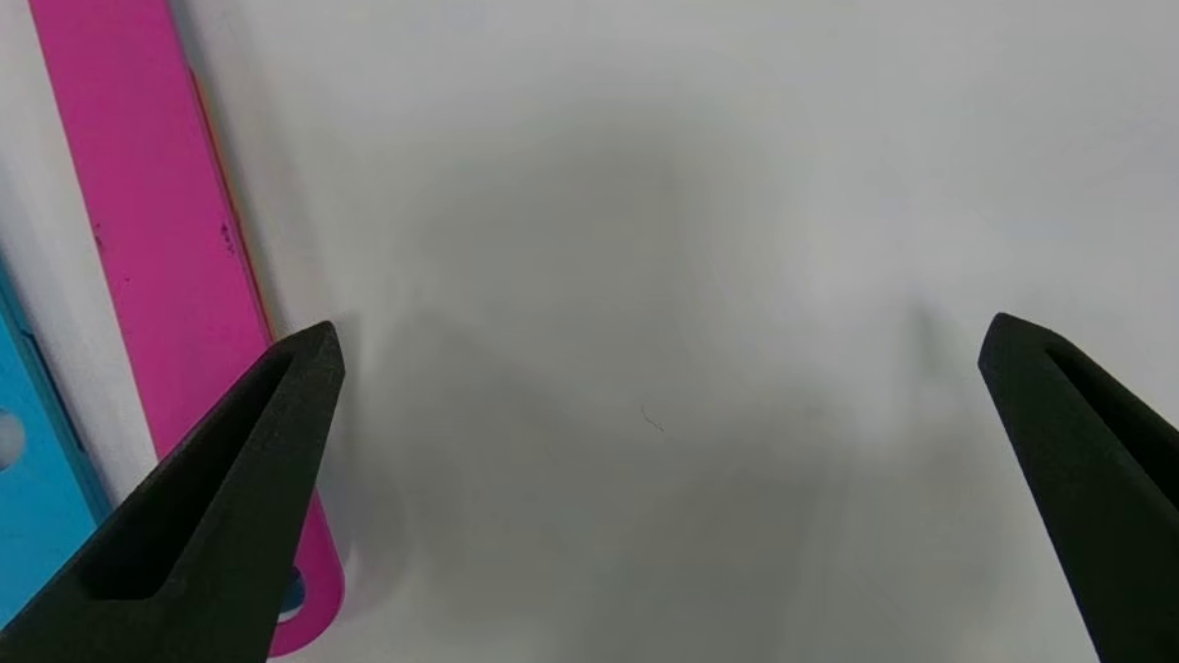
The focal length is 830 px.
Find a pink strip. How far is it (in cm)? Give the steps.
Position in the image: (192, 322)
Edge pixels: (81, 184), (213, 146)
Size in the image = sqrt((213 - 81)^2 + (184 - 146)^2) = 137 px
Physical size: about 2.0 cm
Depth = focal length * physical size / size in the image = 830 * 2.0 / 137 = 12.1 cm
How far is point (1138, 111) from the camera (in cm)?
16.8
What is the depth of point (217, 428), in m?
0.098
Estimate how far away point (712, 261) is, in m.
0.150
